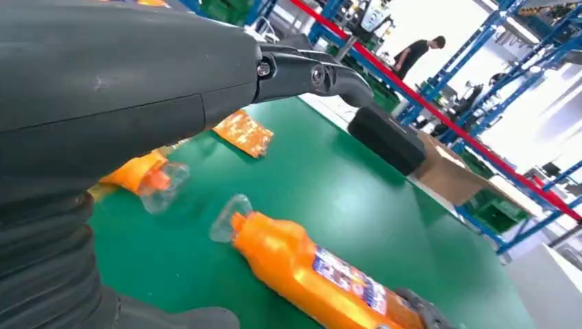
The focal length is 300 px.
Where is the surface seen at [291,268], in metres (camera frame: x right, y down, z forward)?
(-0.005, 0.102, 0.292)

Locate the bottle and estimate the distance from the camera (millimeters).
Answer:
[309, 271], 297 millimeters

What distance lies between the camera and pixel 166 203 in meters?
0.326

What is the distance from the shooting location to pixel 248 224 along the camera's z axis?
1.021ft

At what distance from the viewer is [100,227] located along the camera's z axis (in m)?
0.269

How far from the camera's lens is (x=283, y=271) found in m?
0.293

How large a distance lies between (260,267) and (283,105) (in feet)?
1.604

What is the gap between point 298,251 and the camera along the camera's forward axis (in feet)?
0.991

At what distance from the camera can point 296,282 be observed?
290 mm

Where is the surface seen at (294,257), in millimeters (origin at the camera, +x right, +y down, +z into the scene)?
(-2, 92, 297)

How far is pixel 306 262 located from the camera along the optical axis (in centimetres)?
30.0

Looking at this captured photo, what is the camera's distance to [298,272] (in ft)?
0.961
